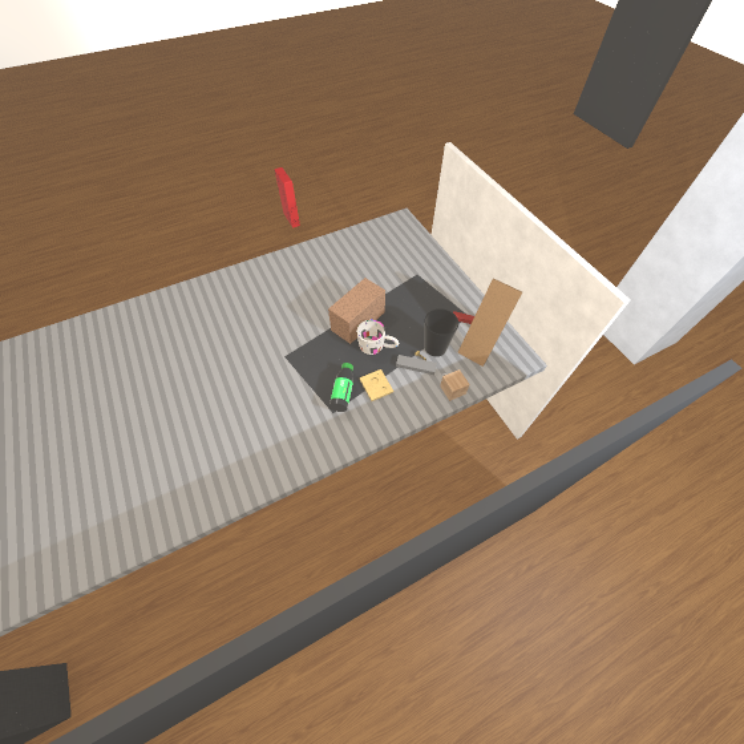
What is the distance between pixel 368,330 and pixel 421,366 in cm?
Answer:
17.9 centimetres.
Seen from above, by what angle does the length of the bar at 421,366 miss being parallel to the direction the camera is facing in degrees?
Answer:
76°.
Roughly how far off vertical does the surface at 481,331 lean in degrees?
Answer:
27°.
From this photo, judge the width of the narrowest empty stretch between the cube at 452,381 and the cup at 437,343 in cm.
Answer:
7.5 centimetres.
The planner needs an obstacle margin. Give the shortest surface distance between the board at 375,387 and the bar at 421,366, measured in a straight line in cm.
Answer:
4.2 centimetres.
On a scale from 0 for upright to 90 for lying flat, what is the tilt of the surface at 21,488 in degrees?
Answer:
90°.
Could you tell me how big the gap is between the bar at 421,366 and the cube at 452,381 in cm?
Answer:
3.5 centimetres.
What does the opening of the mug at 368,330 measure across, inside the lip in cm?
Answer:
6.7 centimetres.
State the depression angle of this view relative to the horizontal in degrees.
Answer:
58°.
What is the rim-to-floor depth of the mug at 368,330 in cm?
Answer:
6.0 centimetres.
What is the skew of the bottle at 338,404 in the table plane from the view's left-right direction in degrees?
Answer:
81°.
